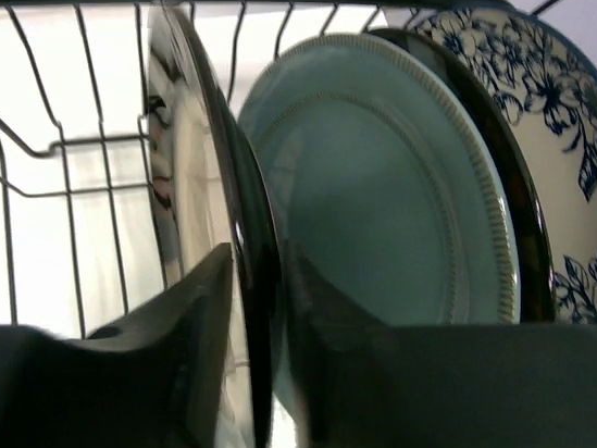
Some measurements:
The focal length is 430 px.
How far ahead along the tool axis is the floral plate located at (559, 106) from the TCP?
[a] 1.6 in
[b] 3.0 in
b
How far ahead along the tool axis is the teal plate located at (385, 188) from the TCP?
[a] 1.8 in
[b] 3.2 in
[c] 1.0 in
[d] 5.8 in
a
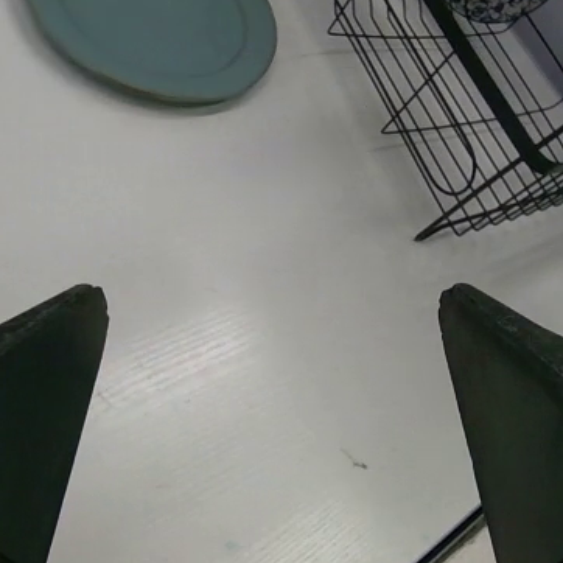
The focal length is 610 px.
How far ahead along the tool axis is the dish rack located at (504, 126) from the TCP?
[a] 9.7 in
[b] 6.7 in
a
